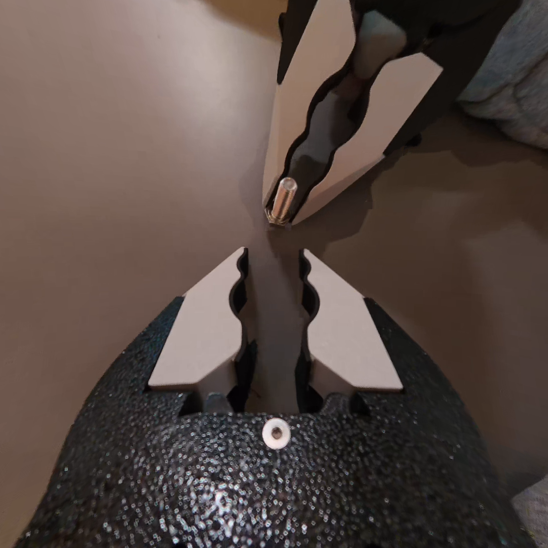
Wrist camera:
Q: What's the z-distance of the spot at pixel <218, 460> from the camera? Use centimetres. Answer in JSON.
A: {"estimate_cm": 5}
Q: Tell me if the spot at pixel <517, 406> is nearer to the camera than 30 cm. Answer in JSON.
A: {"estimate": true}
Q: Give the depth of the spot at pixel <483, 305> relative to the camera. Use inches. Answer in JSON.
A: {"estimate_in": 6}
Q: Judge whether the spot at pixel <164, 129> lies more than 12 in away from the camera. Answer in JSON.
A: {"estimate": false}
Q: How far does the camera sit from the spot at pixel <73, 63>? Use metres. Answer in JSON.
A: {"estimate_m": 0.19}
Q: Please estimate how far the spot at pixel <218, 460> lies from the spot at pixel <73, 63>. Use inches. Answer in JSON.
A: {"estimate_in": 12}
